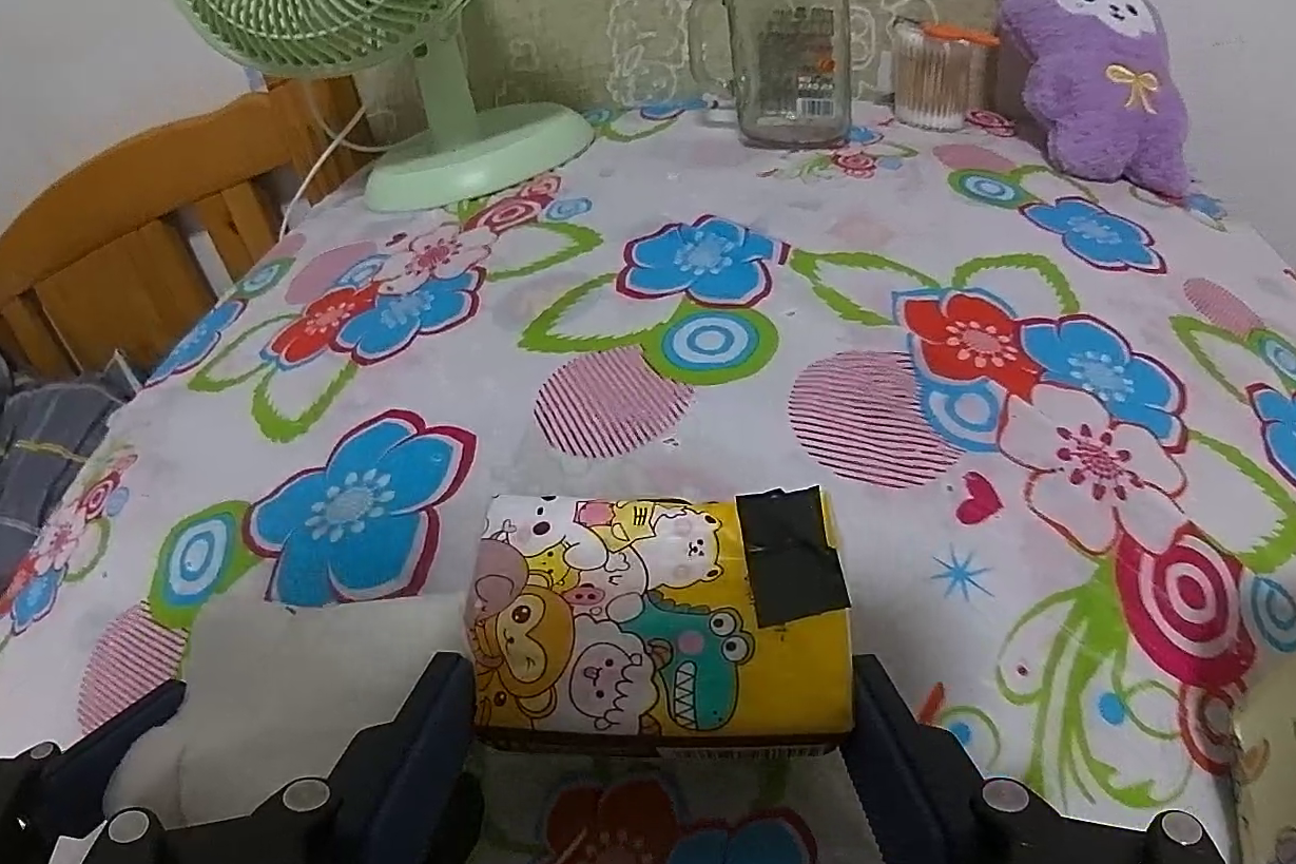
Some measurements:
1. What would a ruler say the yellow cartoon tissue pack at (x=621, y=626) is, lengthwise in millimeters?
70 millimeters.
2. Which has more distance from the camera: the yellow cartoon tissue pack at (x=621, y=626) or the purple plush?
The purple plush.
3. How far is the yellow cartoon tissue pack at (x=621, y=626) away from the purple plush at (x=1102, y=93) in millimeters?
436 millimeters.
